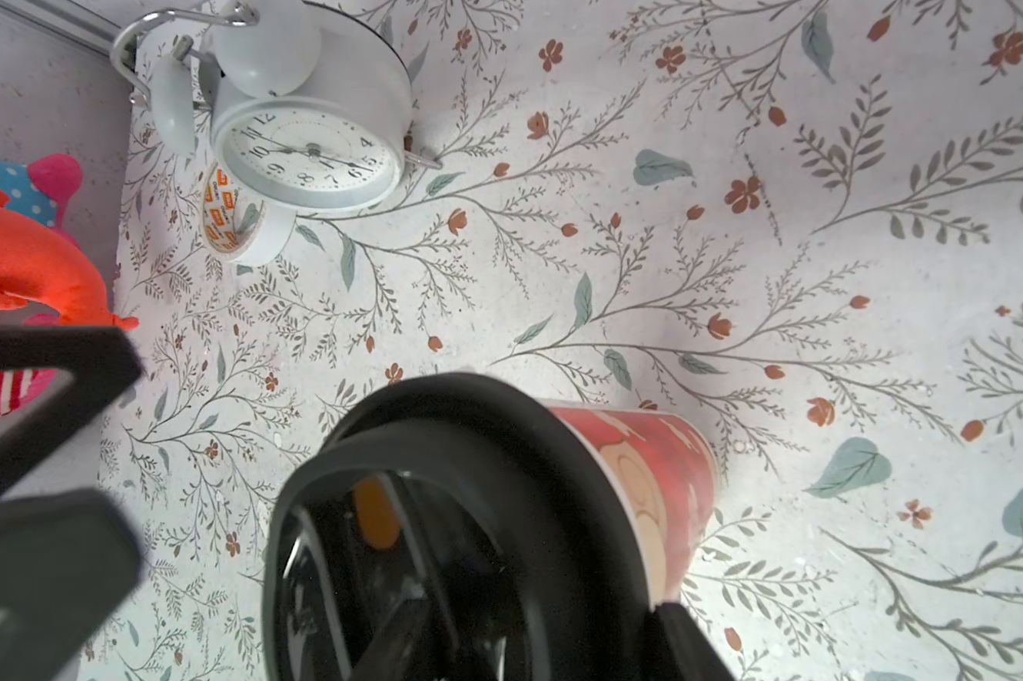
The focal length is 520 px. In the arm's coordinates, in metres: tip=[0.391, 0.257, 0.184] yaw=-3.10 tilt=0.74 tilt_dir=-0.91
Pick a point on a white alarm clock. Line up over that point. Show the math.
White alarm clock: pixel (304, 83)
Where the gripper would land: (545, 634)
Offset right in the image: about -0.169 m
Offset up in the image: about 0.186 m
Image right, in the arm's axes = (cos(yaw), sin(yaw)) = (cos(-3.10), sin(-3.10)) = (-0.999, -0.042)
Image up, in the arm's axes = (-sin(yaw), cos(yaw)) = (0.042, -0.999)
Move = offset right * image right + offset up * image up = -0.169 * (-0.999, -0.042) + 0.186 * (0.042, -0.999) = (0.177, -0.179) m
New position = tip + move = (0.391, 0.257) + (0.177, -0.179) = (0.568, 0.078) m
Distance to move = sqrt(0.177^2 + (-0.179)^2) = 0.252 m
Lined up before the move (within 0.02 m)? 0.252 >= 0.02, so no
